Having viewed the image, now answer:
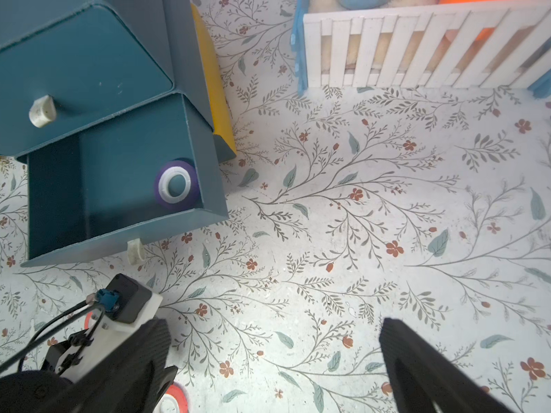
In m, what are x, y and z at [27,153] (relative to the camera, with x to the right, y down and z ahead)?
(-0.244, -0.049, 0.225)

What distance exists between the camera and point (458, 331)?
0.849 ft

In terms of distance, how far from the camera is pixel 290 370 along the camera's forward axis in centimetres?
28.4

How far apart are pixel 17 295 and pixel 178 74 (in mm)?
458

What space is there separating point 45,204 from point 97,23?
0.654 feet

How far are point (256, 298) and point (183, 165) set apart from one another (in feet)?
0.599

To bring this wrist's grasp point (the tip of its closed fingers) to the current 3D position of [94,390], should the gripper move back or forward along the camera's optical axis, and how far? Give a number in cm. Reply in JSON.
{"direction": "back", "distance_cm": 3.4}

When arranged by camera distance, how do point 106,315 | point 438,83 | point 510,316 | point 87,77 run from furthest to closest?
point 438,83, point 510,316, point 106,315, point 87,77

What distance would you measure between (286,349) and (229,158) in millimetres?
252

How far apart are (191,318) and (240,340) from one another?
2.96 inches

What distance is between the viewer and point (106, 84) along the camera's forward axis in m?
0.179

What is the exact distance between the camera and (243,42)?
15.25 inches

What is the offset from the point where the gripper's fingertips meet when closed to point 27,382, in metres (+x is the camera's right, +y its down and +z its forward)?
(-0.165, 0.060, 0.058)

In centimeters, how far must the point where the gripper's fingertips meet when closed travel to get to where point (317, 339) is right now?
22.0

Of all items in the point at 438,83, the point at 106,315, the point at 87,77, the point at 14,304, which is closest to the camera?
the point at 87,77

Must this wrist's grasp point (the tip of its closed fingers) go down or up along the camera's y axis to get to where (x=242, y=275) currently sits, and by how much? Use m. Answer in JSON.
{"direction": "down", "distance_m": 0.039}

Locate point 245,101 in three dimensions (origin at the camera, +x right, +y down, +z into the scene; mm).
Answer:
(-48, -156, 365)

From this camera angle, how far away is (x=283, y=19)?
0.380m

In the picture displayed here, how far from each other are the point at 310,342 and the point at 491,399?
250 mm

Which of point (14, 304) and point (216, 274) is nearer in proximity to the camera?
point (216, 274)

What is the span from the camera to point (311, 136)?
1.093 feet

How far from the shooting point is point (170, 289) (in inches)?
13.12

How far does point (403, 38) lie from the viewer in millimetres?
251

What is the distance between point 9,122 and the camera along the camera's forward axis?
0.187m

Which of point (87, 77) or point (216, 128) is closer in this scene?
point (87, 77)

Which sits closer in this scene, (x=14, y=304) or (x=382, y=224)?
(x=382, y=224)

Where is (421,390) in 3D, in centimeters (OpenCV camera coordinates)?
(5.0, 5.9, 8.1)
